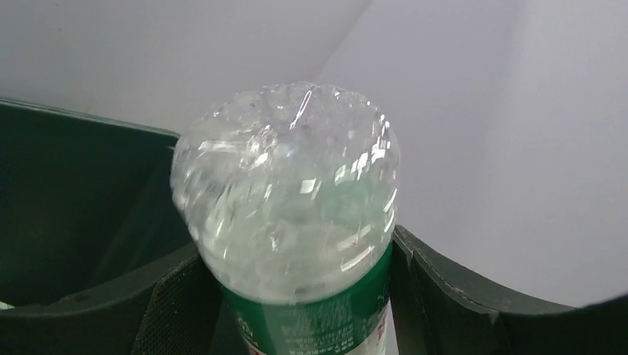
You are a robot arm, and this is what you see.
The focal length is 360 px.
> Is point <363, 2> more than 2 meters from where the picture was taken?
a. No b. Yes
a.
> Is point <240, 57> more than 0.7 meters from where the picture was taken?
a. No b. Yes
a.
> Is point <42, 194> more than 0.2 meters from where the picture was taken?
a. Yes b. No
a.
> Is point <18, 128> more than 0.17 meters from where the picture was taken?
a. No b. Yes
b.
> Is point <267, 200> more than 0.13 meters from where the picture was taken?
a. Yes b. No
b.
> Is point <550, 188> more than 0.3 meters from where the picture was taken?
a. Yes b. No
a.
